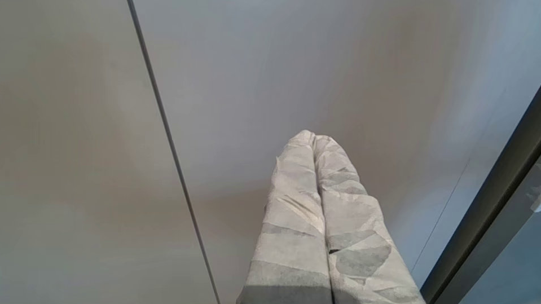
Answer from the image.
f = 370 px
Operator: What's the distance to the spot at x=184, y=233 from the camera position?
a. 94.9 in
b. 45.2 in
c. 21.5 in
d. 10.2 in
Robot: c
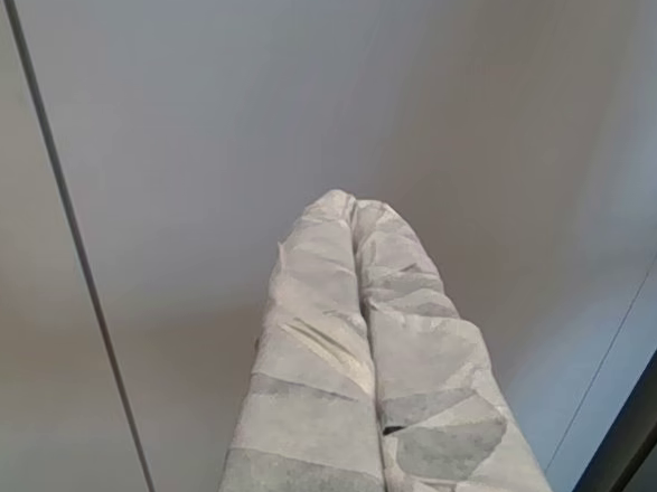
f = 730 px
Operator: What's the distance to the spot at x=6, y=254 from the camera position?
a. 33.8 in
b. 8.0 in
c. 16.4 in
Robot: c
